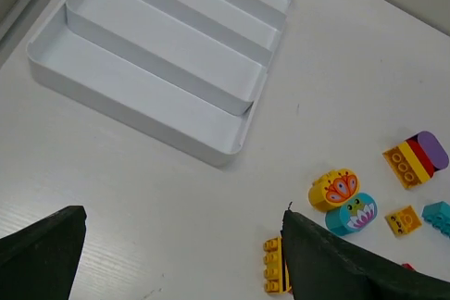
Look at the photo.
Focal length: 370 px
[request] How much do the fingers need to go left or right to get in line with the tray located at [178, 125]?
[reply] 1.9 cm left
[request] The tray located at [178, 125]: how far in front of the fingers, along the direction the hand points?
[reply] ~25.9 cm
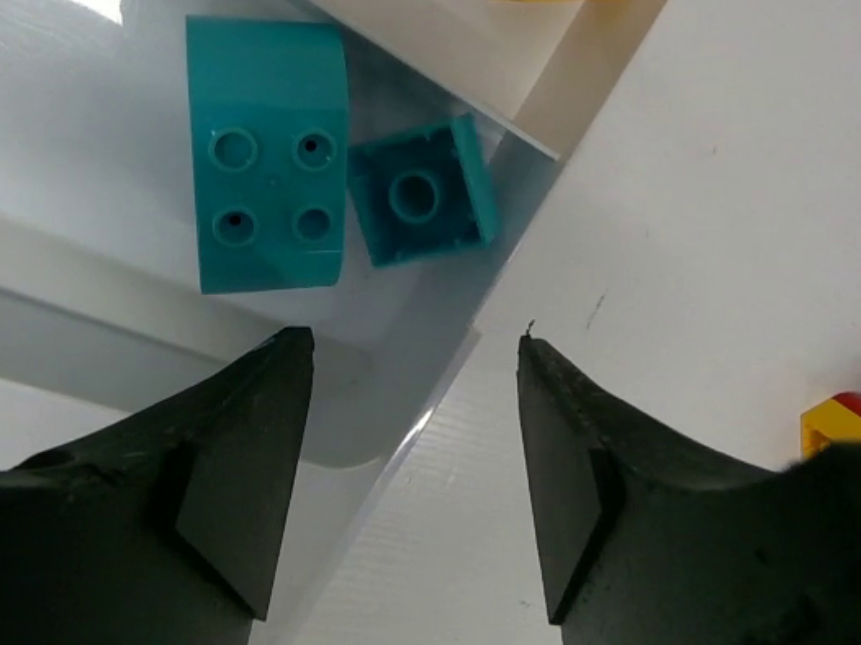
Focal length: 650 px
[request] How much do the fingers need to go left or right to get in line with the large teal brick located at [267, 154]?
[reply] 2.9 cm left
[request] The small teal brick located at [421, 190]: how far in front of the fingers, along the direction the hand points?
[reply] ~4.1 cm
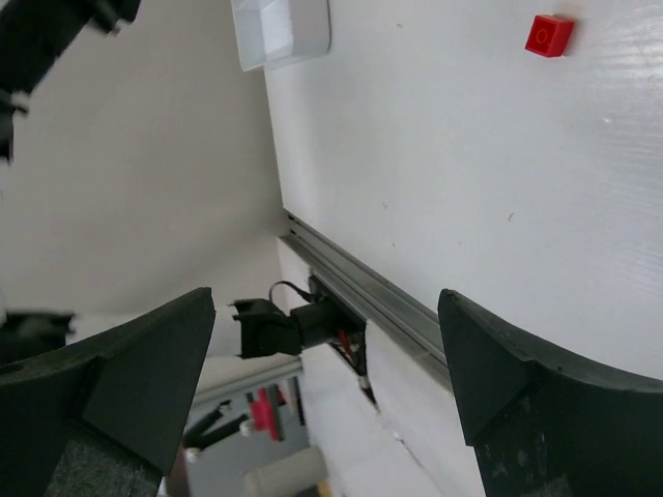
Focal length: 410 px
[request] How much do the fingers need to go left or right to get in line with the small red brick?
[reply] 10.6 cm right
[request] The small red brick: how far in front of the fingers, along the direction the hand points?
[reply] ~12.3 cm
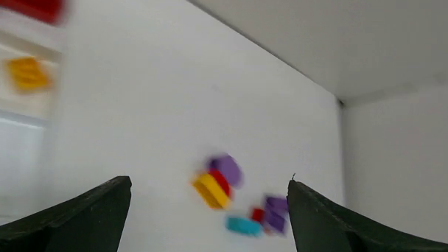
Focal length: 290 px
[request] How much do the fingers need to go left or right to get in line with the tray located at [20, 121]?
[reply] 20.3 cm left
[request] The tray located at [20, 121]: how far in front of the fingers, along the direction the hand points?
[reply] ~13.3 cm
